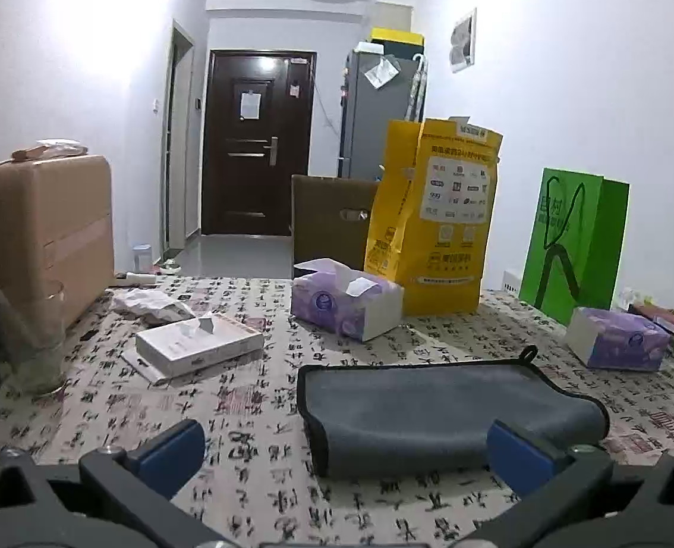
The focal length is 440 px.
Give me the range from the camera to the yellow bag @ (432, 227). 64.2 cm
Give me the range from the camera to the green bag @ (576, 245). 69.7 cm
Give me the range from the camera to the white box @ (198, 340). 50.2 cm
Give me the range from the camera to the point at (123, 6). 230.1 cm
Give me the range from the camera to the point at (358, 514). 28.5 cm
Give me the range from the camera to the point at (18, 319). 37.7 cm
